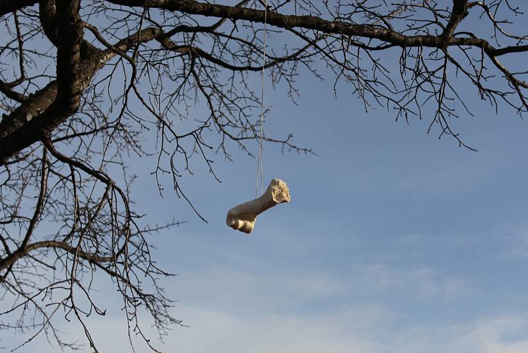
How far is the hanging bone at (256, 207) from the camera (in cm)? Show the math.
Edges: (228, 226), (287, 185)
True size: about 39.3 cm
Apparent size = sqrt((287 - 228)^2 + (226 - 185)^2) = 72 px
Focal length: about 650 px
Distance from the camera = focal length * true size / apparent size = 650 * 39.3 / 72 = 354.8 cm
